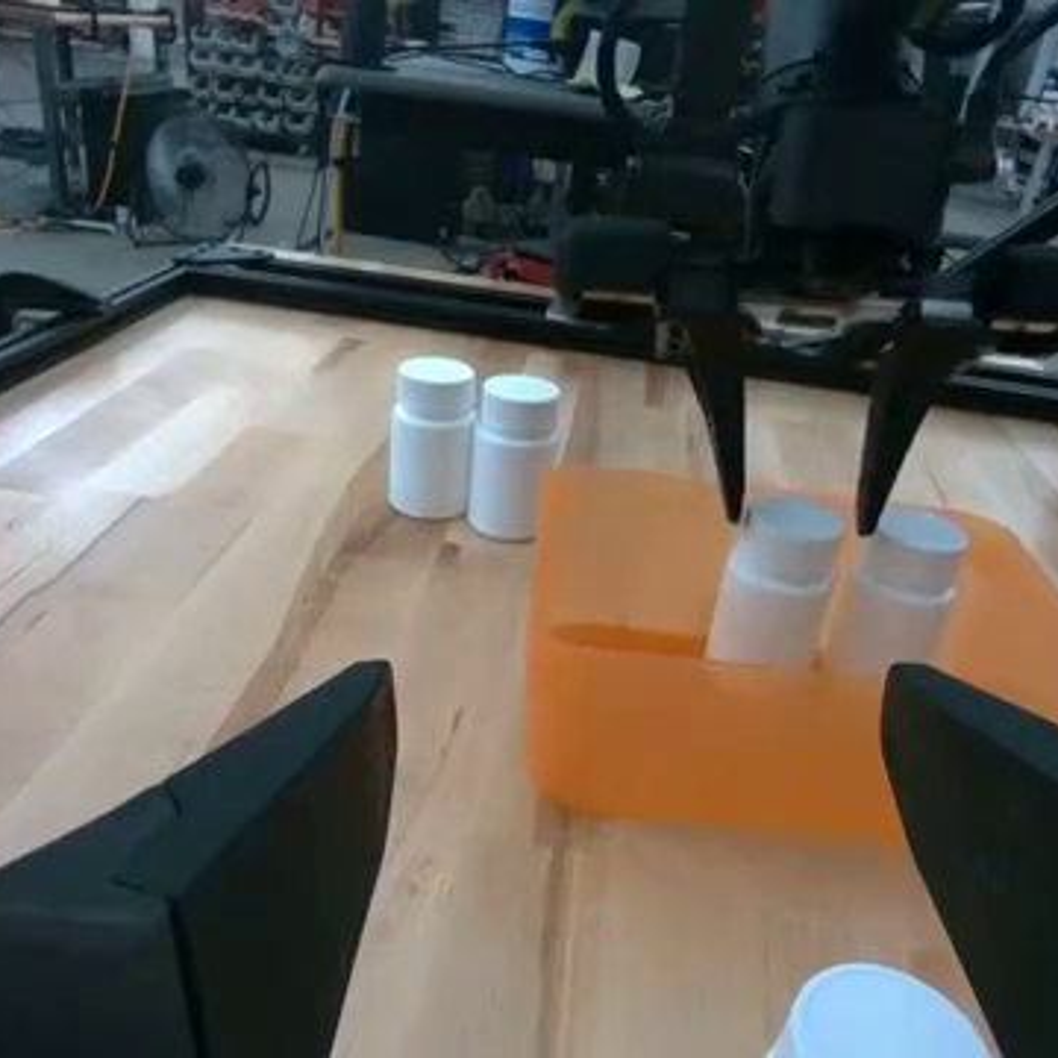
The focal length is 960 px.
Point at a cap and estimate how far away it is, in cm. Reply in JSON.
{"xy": [436, 377], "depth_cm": 43.2}
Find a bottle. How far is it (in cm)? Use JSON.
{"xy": [427, 451], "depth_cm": 44.2}
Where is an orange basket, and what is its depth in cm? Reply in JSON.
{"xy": [677, 739], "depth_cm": 28.4}
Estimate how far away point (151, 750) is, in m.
0.301
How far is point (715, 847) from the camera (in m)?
0.291
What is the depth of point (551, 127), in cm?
102.3
